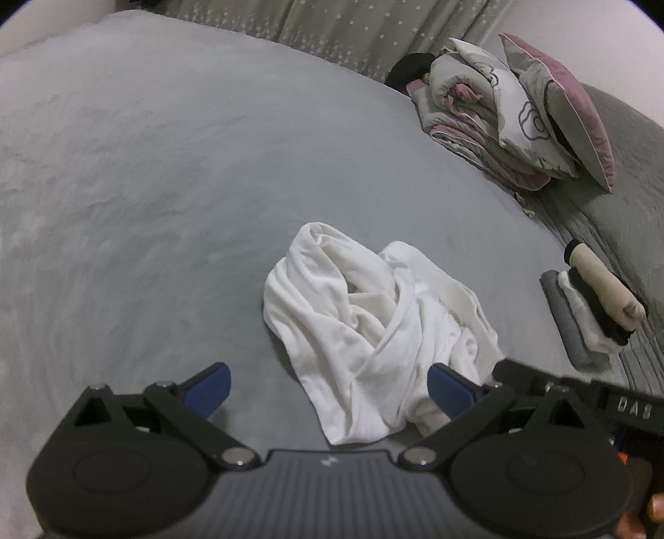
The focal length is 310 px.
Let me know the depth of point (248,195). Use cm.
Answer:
About 30.6 cm.
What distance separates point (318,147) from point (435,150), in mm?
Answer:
About 461 mm.
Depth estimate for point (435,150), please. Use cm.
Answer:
About 75.4 cm.
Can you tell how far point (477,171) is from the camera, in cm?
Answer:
About 84.0 cm.
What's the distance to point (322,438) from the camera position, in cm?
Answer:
About 19.1 cm.
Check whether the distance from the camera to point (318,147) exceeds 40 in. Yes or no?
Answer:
No.
